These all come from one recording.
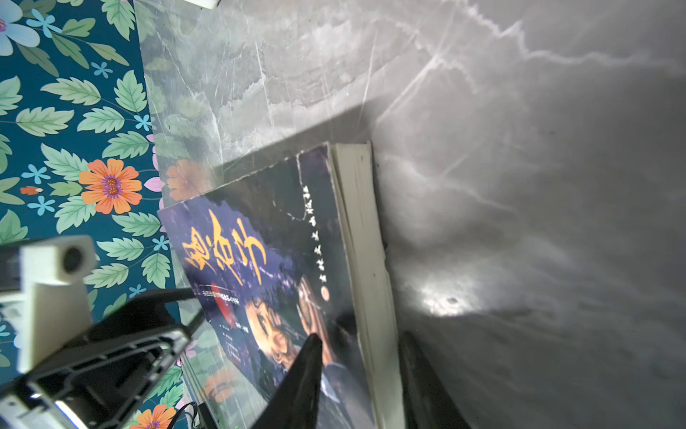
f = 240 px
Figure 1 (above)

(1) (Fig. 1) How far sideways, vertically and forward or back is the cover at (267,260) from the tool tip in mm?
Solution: left: 43 millimeters, up: 12 millimeters, forward: 34 millimeters
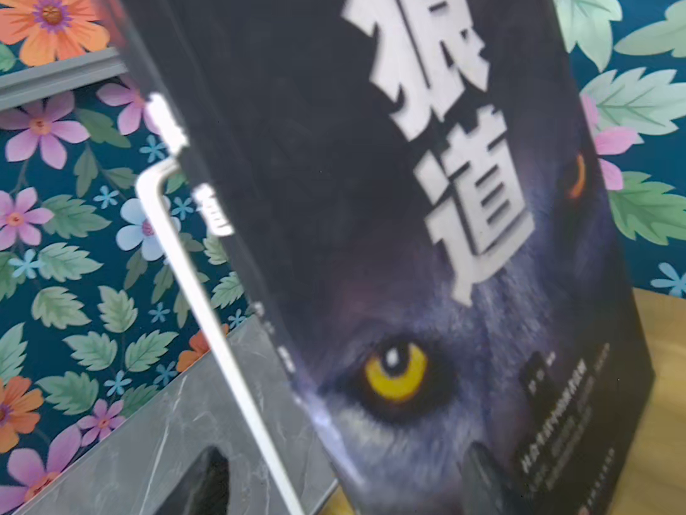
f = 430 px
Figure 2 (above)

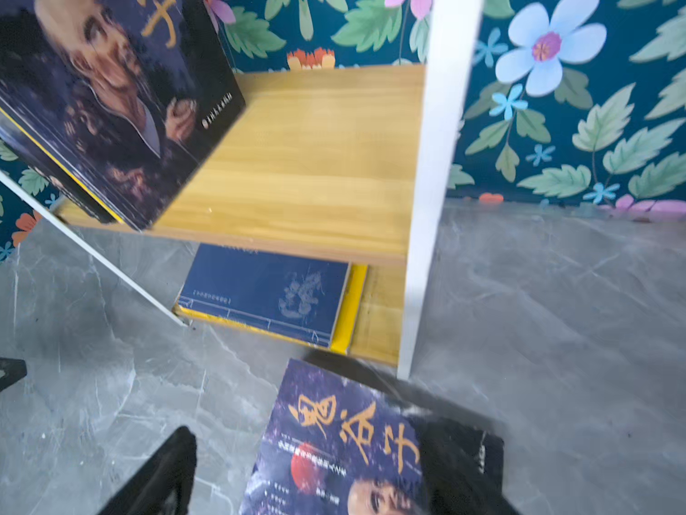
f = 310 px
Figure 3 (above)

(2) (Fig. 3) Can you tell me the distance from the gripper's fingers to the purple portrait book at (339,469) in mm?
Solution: 233 millimeters
